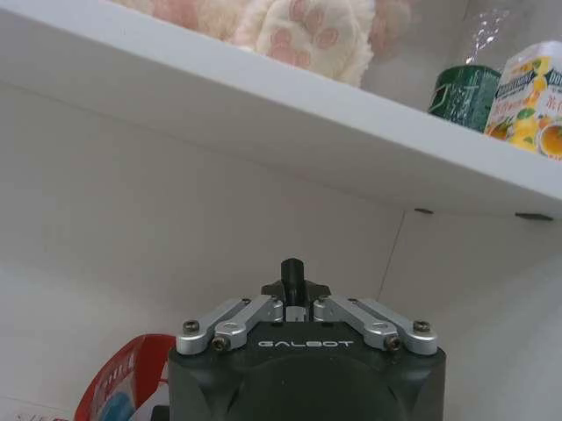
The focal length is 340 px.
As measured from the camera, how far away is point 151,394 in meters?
0.358

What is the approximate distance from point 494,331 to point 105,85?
306 millimetres

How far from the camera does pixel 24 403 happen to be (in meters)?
0.371

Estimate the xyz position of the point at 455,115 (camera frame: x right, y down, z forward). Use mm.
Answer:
(137, -75, 263)

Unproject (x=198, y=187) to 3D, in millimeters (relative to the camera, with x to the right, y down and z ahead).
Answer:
(-88, -29, 384)

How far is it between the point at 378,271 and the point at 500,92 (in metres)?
0.235

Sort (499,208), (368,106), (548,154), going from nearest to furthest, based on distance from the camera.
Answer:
(368,106) → (548,154) → (499,208)

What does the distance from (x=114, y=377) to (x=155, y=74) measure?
262 millimetres

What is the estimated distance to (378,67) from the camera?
0.394 metres

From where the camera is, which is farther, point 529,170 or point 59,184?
point 59,184

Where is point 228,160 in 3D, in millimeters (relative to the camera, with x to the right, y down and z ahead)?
(-54, -59, 386)

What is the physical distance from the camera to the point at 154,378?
0.362 metres

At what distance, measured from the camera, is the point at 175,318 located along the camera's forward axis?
38.6cm

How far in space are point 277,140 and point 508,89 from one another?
15.4 cm

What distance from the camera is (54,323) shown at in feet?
1.229

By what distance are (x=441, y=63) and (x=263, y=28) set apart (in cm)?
31.3

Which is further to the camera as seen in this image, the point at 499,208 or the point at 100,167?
the point at 100,167

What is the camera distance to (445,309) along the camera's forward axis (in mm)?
285

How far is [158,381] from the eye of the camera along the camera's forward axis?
1.200 ft

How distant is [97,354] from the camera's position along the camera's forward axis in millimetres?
380

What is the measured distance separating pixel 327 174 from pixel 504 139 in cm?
13.9

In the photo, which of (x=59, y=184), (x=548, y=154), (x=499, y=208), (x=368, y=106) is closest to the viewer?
(x=368, y=106)

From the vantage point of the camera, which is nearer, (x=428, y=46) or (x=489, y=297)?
(x=489, y=297)
